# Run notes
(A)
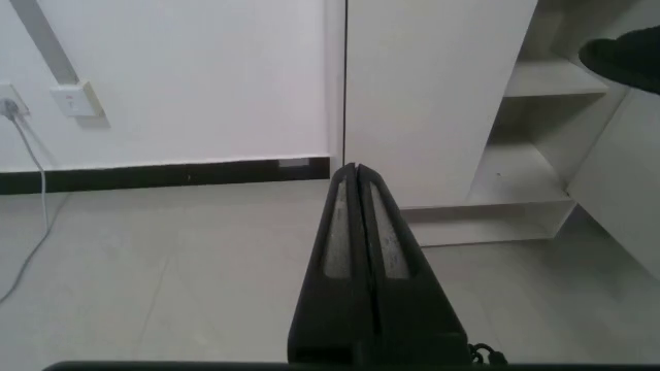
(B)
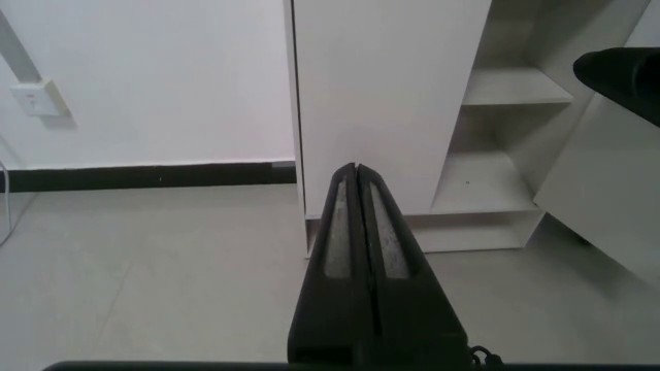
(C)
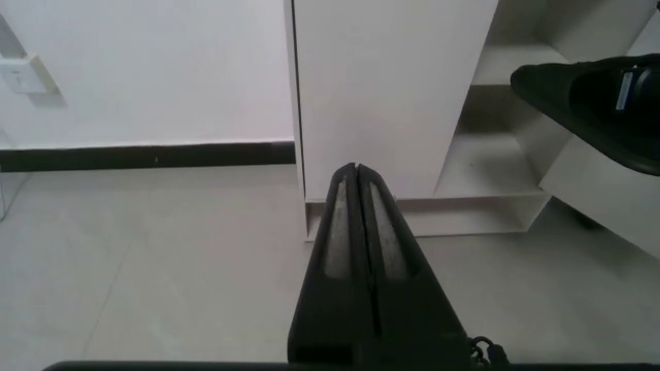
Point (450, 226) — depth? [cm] About 64.9 cm
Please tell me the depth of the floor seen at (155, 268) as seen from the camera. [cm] About 58.7 cm
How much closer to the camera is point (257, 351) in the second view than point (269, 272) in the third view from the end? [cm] 10.5 cm
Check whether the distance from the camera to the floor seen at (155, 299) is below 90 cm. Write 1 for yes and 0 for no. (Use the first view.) 1
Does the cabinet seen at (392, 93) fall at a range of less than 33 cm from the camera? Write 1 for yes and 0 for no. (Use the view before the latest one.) 0
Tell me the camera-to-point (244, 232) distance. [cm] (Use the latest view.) About 64.0 cm
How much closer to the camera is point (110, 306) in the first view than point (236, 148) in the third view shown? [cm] 14.8 cm
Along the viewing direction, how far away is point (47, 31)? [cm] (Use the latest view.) About 54.9 cm
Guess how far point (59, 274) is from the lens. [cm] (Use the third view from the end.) About 61.7 cm
